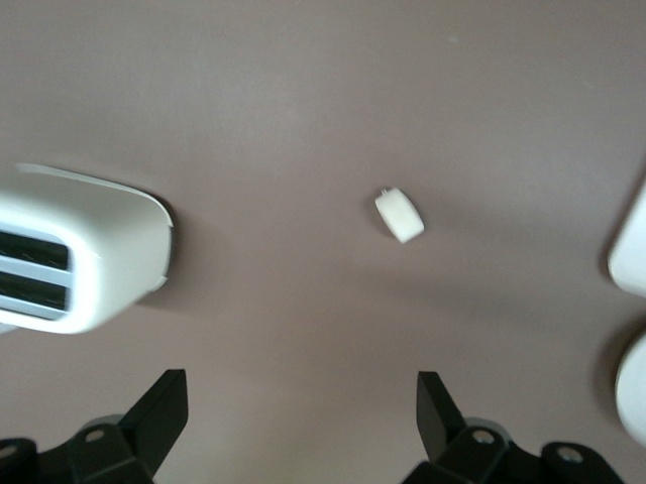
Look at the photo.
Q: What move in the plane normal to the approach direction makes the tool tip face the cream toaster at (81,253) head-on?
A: left 21 centimetres, up 4 centimetres
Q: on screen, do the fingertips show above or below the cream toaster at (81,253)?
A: below
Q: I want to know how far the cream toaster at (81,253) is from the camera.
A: 35 centimetres
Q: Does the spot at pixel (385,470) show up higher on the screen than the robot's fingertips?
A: no
